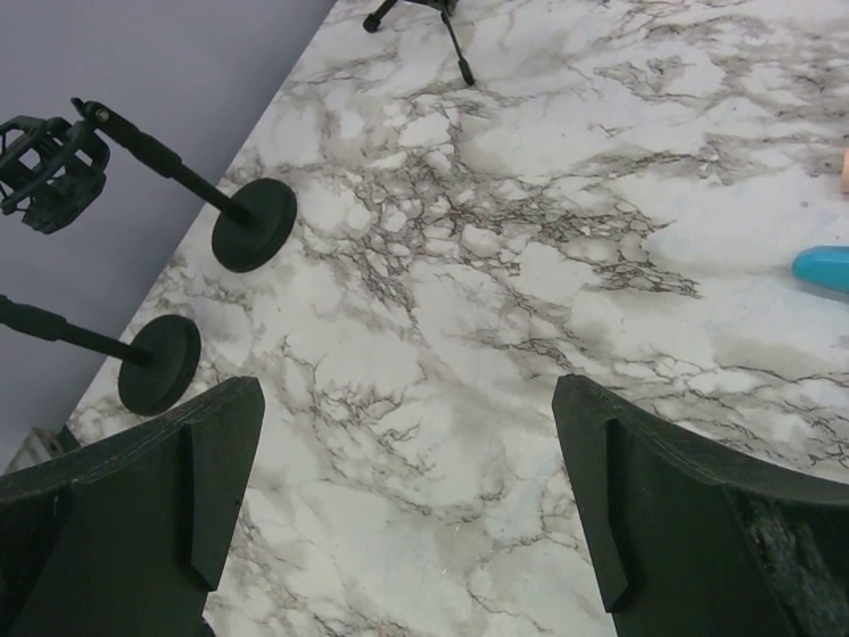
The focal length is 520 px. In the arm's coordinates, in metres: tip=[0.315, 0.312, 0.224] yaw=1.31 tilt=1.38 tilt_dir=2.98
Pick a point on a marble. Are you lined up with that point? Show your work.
Marble: at (597, 212)
Where the gripper would land if lowered vertically: (576, 496)
Error right in the picture ~ 0.045 m
Error up in the picture ~ 0.192 m
Picture right, in the arm's axes = (cos(yaw), sin(yaw)) = (cos(1.31), sin(1.31)) = (0.258, 0.966)
Picture up, in the arm's axes = (-sin(yaw), cos(yaw)) = (-0.966, 0.258)
Move = error right * picture right + error up * picture up = 0.045 * (0.258, 0.966) + 0.192 * (-0.966, 0.258) = (-0.174, 0.093) m
New position = tip + move = (0.315, 0.312) + (-0.174, 0.093) = (0.141, 0.405) m
Length of the move = sqrt((-0.174)**2 + 0.093**2) = 0.197 m
Lined up (within 0.02 m)? 0.197 >= 0.02, so no
